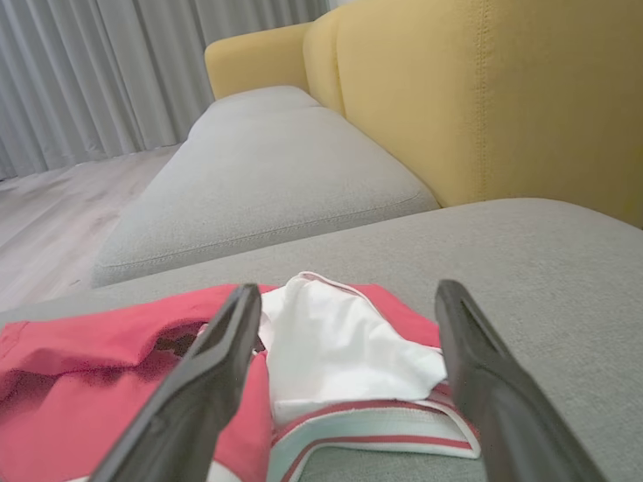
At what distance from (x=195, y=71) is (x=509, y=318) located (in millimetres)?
3720

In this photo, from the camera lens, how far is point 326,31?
1.730 m

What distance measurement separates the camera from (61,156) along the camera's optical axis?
3.631 m

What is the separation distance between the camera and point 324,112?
1417 millimetres

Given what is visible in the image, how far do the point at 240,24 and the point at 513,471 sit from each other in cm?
387.8

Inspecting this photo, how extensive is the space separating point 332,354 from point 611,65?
1.874 ft

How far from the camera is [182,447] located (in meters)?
0.070

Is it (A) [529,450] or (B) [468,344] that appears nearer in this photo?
(A) [529,450]

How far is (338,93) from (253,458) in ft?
5.491

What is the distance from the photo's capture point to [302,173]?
77.5 centimetres

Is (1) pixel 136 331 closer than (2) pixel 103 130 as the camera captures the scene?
Yes

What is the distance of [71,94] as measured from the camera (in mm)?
3461

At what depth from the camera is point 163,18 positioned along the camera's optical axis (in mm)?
3382

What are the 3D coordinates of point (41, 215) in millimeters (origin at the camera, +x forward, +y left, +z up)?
(2365, 1500, 134)

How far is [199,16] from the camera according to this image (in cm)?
341.3

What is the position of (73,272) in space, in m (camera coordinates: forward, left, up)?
(1.544, 0.871, -0.112)

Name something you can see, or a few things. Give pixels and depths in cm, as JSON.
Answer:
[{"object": "garment", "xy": [113, 340], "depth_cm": 28.6}, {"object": "yellow backrest", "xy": [498, 59], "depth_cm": 55.7}]

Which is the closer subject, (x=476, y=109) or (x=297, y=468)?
(x=297, y=468)
